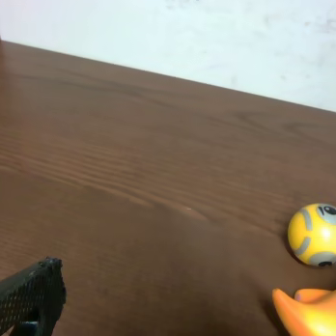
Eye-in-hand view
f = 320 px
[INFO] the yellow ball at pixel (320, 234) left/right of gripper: Right
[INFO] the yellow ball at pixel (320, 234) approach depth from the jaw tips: 15 cm
